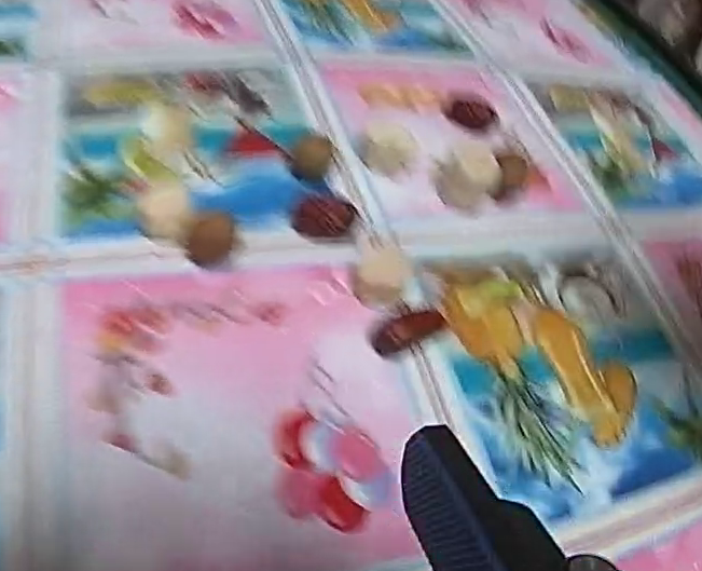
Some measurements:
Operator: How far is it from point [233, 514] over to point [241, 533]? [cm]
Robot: 0.7
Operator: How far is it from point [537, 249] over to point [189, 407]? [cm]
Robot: 18.1
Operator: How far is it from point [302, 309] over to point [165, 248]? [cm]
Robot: 6.0
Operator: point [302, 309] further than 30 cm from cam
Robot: No.
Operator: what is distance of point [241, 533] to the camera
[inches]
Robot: 7.4
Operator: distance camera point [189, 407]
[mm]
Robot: 212
